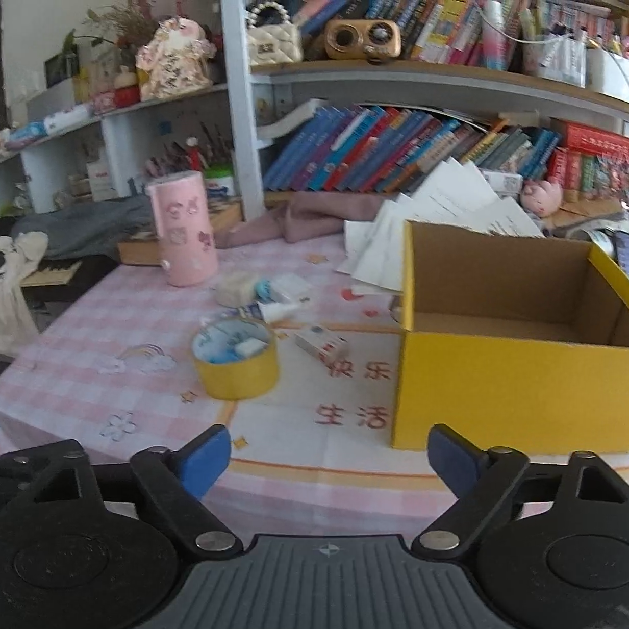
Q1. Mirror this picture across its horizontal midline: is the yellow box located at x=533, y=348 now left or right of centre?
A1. right

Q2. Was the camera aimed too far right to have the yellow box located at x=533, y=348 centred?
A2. no

